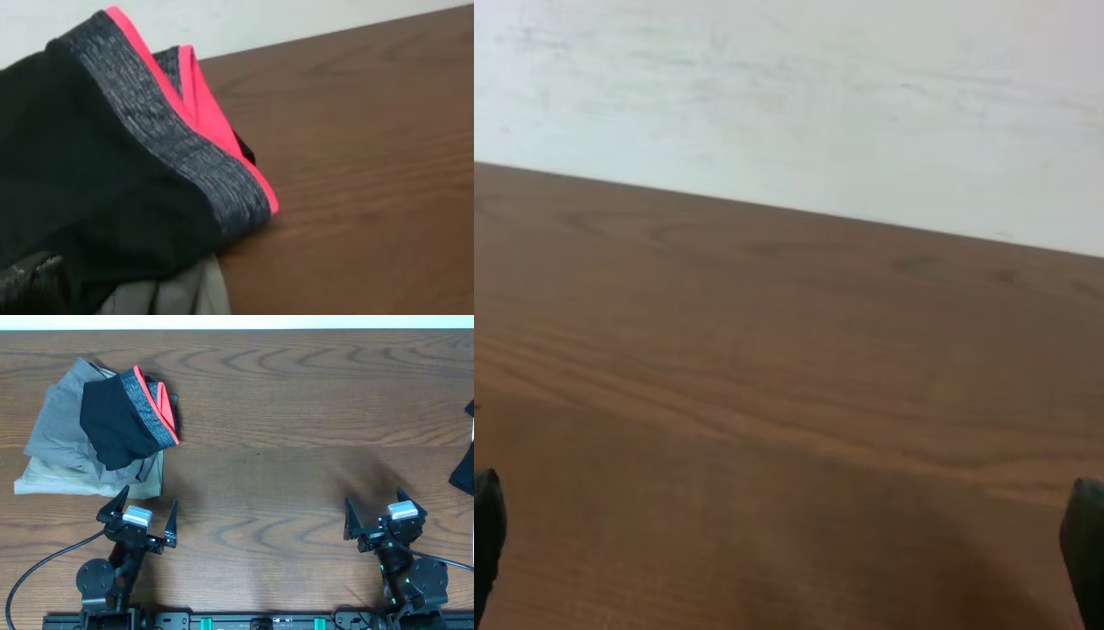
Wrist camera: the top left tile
Operator: Does reaching the black garment located at (31, 180) mean moving the hand left or right? Answer in JSON.
Robot: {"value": "left"}
Operator: How far left or right should I steer the arm to line up with the waistband located at (174, 130)? Measure in centimetres. Answer in JSON. Positive means left.
Robot: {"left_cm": 7.5}
Operator: From the tips of the fingers, how far forward along the approach axis is the waistband located at (174, 130)? Measure in centimetres. Answer in JSON.
Robot: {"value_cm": 19.3}
Operator: Range to the black garment located at (31, 180)? Measure in centimetres. Answer in JSON.
Robot: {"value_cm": 24.5}
